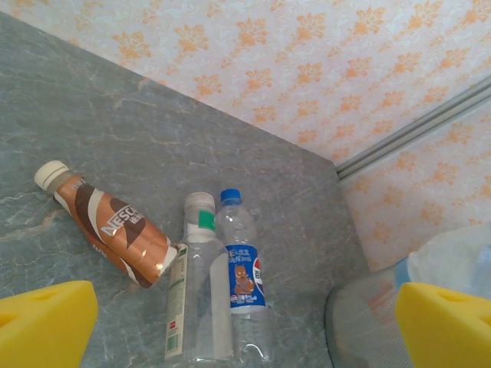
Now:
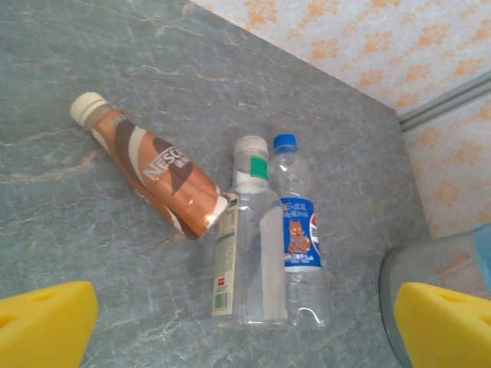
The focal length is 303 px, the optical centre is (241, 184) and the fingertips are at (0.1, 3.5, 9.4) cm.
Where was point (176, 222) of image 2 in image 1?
[131, 272]
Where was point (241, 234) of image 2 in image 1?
[190, 279]
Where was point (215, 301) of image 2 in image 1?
[167, 344]
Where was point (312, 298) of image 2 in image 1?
[257, 335]
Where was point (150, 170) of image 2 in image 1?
[107, 227]
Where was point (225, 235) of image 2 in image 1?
[176, 282]
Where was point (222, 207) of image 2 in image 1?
[172, 256]
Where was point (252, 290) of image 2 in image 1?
[200, 330]
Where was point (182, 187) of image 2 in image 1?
[136, 240]
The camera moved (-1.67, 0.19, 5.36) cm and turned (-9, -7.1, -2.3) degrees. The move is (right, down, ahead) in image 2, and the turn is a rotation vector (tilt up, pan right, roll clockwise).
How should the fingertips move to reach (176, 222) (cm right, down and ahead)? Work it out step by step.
In image 1: (131, 272)
Lens distortion: small
With the camera's turn undone = (131, 272) rotated by (9, 7.1, 2.3) degrees = (172, 217)
Shift in y = 217 - 222 = -5 px, too small to triangulate
Depth by eye ≈ 26.8 cm
Right of the camera = (x - centre x) · depth / focal length = (176 - 241) · 26.8 / 303 = -5.7 cm
Down from the camera = (y - centre y) · depth / focal length = (222 - 184) · 26.8 / 303 = 3.4 cm
Offset = (right, down, depth) - fingertips = (-5.7, 3.4, 26.8) - (0.1, 3.5, 9.4) = (-5.8, -0.1, 17.4) cm
Between the fingers? no
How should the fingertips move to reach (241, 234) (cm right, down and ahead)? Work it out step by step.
In image 1: (190, 279)
Lens distortion: small, but there's too little parallax to triangulate reliably
Depth by eye ≈ 28.4 cm
Right of the camera = (x - centre x) · depth / focal length = (241 - 241) · 28.4 / 303 = 0.0 cm
Down from the camera = (y - centre y) · depth / focal length = (234 - 184) · 28.4 / 303 = 4.7 cm
Offset = (right, down, depth) - fingertips = (0.0, 4.7, 28.4) - (0.1, 3.5, 9.4) = (-0.1, 1.2, 19.0) cm
Between the fingers? no
